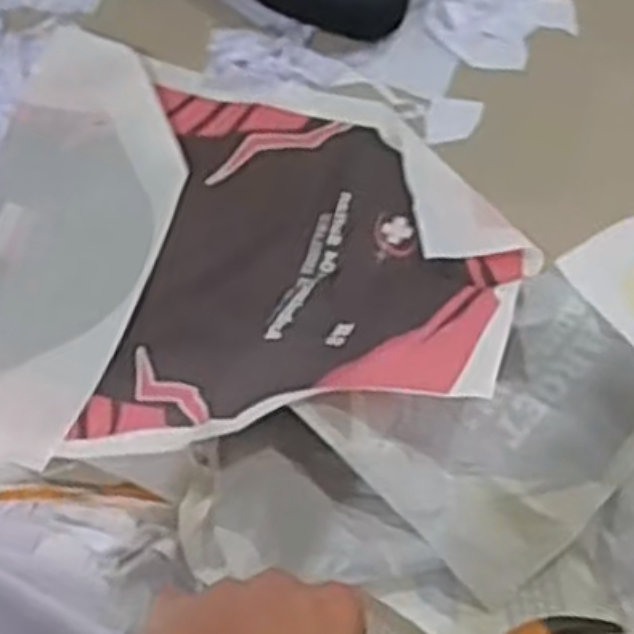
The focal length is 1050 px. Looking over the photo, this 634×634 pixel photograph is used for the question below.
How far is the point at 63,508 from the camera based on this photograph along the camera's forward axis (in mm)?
1435

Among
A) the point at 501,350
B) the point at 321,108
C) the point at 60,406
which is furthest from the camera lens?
the point at 321,108

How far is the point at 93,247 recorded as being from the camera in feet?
5.097

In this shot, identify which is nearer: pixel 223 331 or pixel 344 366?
pixel 344 366

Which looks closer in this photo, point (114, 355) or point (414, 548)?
point (414, 548)

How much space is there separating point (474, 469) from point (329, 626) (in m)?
0.931

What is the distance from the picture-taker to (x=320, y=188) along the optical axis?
1585 mm

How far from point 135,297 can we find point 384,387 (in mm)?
428

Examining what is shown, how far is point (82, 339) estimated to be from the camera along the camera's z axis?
152.4 centimetres

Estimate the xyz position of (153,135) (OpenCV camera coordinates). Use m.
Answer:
(-0.243, -0.271, 1.586)

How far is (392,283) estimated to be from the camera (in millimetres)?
1530

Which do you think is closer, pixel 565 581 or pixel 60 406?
pixel 565 581

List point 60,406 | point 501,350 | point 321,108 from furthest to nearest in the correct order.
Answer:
1. point 321,108
2. point 60,406
3. point 501,350

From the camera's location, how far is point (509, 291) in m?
1.349

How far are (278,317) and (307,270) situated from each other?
0.465ft

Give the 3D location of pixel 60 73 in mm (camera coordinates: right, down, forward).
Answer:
(-387, -370, 1615)

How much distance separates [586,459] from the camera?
1.332 metres

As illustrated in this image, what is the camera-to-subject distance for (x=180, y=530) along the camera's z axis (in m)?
1.364

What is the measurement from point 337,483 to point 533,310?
327 mm

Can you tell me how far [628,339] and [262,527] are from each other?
507mm

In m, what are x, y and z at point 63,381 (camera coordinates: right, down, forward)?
(-0.347, 0.087, 1.504)

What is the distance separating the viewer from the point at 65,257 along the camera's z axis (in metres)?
1.559

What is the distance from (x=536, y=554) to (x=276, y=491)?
1.110ft
